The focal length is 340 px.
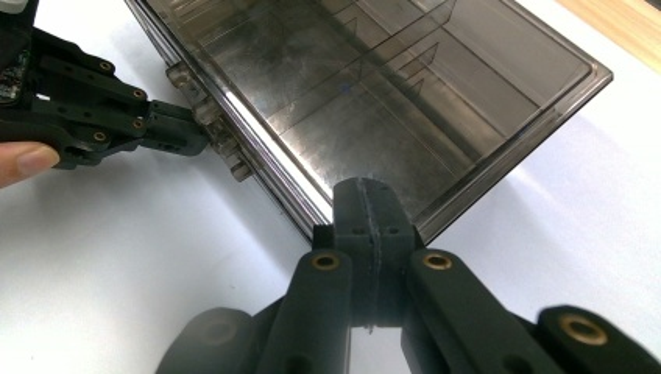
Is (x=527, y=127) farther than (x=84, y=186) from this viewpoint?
No

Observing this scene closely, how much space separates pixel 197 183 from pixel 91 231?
0.075 meters

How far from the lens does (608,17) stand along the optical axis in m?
0.270

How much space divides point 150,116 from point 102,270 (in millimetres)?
104

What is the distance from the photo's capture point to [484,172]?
0.403 feet

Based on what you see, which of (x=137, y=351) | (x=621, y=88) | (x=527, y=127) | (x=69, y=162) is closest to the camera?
(x=527, y=127)

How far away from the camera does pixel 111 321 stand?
0.202m

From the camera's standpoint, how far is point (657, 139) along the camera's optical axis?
0.770ft

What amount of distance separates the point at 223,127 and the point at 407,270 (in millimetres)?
140

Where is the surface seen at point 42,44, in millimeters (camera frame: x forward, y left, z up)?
(176, 150, 75)

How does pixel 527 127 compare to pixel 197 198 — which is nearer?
pixel 527 127

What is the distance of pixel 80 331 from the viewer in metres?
0.201

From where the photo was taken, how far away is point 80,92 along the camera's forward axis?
184 mm

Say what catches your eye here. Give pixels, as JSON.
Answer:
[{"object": "latch", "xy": [212, 117]}]

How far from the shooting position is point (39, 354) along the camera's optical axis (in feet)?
0.646

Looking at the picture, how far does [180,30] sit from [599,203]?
0.268m

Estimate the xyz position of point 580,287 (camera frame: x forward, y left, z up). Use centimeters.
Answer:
(20.3, -15.2, -6.0)

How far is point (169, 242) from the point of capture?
21.8 centimetres
